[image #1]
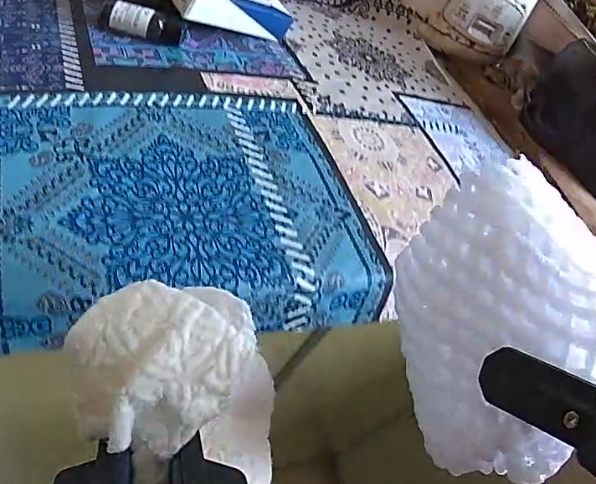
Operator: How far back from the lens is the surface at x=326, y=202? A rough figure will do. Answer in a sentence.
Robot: The surface at x=326, y=202 lies at roughly 35 centimeters from the camera.
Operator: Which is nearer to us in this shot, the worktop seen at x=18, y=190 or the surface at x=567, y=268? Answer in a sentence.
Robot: Of the worktop seen at x=18, y=190 and the surface at x=567, y=268, the one in front from the camera's view is the surface at x=567, y=268.
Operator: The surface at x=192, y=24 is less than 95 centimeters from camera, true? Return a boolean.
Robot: True
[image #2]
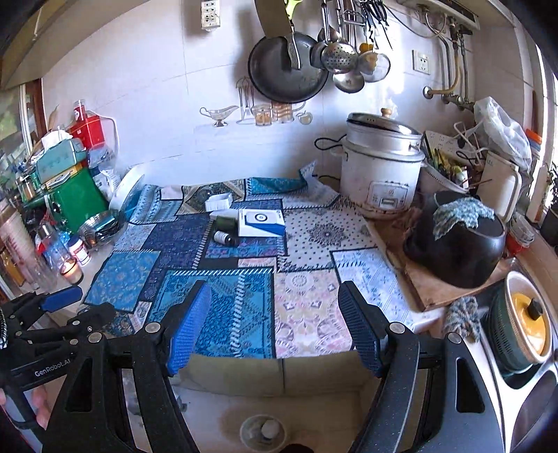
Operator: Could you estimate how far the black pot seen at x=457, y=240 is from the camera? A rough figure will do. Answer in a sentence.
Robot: From the lens, the black pot seen at x=457, y=240 is about 30 centimeters away.
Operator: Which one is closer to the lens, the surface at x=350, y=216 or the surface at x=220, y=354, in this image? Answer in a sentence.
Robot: The surface at x=350, y=216 and the surface at x=220, y=354 differ in depth, and the closer of them is the surface at x=220, y=354.
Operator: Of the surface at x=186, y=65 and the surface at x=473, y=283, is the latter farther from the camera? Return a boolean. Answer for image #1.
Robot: False
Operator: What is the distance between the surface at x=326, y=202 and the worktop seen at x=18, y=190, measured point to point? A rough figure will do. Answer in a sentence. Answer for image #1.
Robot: The estimated distance from the worktop seen at x=18, y=190 to the surface at x=326, y=202 is 20 centimeters.
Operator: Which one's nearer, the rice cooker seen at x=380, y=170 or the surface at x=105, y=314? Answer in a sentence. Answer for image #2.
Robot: Looking at the rice cooker seen at x=380, y=170 and the surface at x=105, y=314, what sits nearer the lens is the surface at x=105, y=314.
